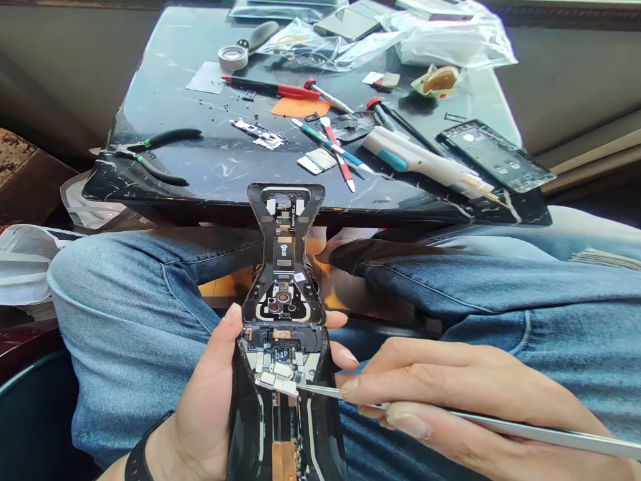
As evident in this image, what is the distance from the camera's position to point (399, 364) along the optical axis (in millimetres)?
145

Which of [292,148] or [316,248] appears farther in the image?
[316,248]

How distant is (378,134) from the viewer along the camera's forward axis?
11.24 inches

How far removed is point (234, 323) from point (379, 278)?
304 mm

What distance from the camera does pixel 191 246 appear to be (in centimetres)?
29.6

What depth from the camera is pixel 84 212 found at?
1.807 ft

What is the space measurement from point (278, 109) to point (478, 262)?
382mm

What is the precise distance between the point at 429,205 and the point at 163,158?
340 millimetres

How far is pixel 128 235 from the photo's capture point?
0.743 feet

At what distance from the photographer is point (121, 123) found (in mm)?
220

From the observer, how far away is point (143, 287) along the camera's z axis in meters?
0.21

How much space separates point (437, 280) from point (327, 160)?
252mm

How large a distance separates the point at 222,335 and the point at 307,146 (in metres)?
0.30

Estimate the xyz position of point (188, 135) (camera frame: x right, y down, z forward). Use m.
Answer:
(-0.172, -0.187, 0.241)

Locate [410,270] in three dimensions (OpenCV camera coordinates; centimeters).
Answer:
(12.8, 6.0, 36.6)

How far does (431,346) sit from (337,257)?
0.33 metres

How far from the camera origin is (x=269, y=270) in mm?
176

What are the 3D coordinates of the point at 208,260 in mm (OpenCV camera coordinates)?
(-180, 43, 307)

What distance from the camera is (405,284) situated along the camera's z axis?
359mm
